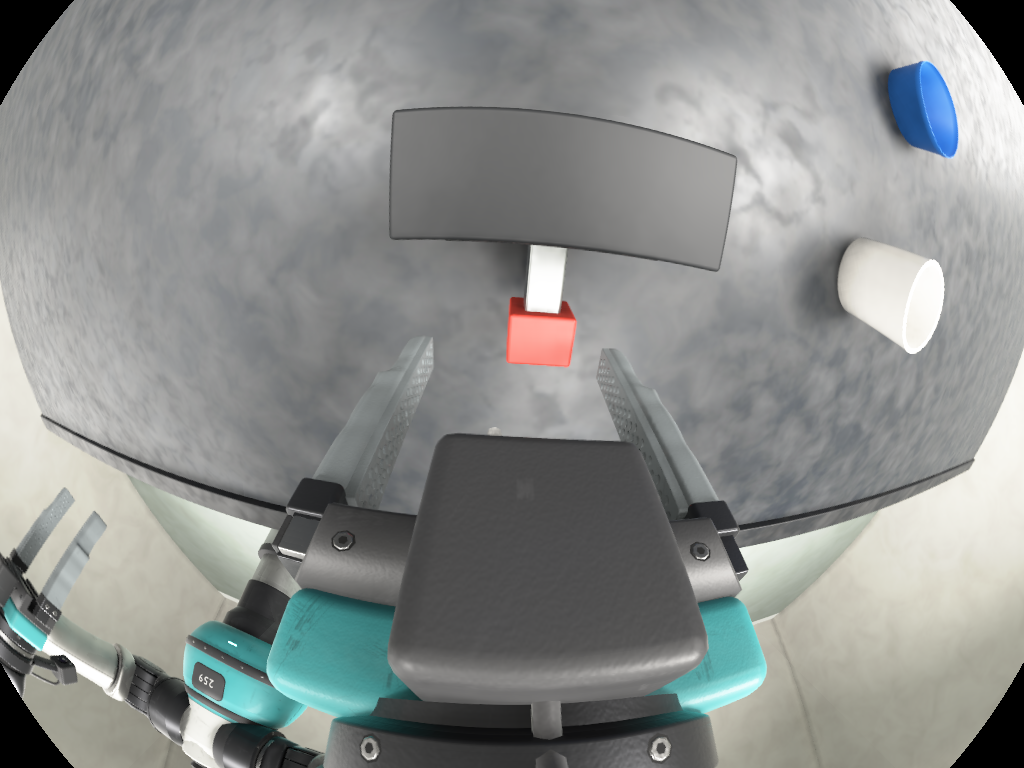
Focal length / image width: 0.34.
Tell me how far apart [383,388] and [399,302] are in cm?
15.1

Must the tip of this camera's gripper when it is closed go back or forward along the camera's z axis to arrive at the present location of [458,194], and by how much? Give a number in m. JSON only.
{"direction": "back", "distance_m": 0.060}

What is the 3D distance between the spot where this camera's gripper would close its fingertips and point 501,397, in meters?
0.13

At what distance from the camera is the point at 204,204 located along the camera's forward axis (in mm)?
194

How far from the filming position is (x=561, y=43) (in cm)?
15.4

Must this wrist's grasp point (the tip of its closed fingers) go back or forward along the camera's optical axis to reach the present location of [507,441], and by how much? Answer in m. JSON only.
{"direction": "back", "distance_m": 0.119}

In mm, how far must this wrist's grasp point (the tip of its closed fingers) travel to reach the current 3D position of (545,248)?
58

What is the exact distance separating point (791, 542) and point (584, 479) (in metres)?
3.32

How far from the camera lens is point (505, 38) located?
5.99 inches

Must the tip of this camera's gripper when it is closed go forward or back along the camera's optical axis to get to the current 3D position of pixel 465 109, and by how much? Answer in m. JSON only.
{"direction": "back", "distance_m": 0.076}

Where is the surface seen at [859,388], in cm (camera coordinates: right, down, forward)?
(43.6, 0.6, 28.7)

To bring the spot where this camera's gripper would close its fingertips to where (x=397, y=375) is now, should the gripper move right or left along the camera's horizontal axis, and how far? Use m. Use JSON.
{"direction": "left", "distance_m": 0.045}

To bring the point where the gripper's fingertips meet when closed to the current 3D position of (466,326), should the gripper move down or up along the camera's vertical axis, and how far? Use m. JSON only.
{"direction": "up", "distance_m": 0.030}

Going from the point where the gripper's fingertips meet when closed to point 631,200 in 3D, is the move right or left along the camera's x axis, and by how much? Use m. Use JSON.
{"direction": "right", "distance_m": 0.040}

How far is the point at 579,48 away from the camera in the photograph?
15.5 centimetres

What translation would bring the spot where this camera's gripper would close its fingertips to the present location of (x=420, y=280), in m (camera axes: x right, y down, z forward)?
(-0.069, -0.062, 0.073)

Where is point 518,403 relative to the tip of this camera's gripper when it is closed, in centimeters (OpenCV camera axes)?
(0.3, 2.9, 12.6)

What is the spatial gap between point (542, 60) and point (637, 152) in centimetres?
14.8

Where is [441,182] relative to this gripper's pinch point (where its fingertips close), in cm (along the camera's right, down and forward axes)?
(-2.7, -5.7, -6.2)

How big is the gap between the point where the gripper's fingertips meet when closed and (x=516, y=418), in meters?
0.14
